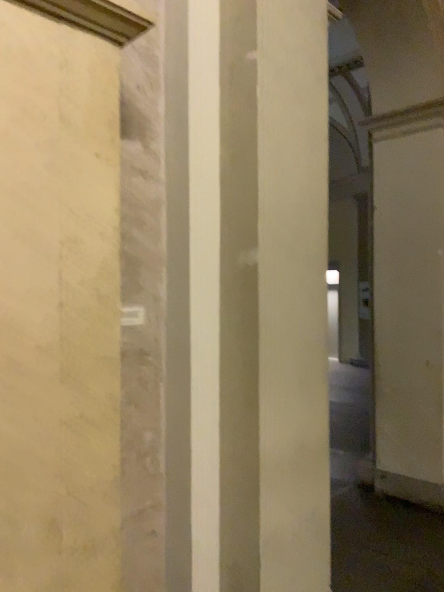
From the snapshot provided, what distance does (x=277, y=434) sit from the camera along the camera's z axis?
2.12 meters

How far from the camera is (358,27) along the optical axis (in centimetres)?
410

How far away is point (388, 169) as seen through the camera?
4191 mm

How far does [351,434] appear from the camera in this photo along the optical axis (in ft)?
15.0

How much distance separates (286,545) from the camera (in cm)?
216

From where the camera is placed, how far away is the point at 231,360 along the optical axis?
6.88 ft

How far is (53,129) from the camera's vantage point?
1.52m

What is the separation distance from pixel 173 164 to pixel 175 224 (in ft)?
0.83

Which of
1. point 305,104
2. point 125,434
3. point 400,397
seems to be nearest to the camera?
point 125,434

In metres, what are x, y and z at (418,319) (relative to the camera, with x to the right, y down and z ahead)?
(1.59, 0.20, 4.02)

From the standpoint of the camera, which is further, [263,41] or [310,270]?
[310,270]

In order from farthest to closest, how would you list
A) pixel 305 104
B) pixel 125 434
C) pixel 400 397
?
pixel 400 397 → pixel 305 104 → pixel 125 434

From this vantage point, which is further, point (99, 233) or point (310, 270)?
point (310, 270)

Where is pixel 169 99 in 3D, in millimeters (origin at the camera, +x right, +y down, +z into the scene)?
(-229, -826, 2105)

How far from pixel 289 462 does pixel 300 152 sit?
139 cm

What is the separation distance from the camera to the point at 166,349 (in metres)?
2.09

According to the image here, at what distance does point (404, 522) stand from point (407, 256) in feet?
6.73

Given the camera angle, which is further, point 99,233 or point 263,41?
point 263,41

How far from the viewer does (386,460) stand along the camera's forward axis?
13.7 feet

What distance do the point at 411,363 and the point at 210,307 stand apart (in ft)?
8.43

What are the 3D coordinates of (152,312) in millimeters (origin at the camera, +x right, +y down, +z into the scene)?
(-296, 76, 2092)

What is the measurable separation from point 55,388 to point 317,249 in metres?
1.38

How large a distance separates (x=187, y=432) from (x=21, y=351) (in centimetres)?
85
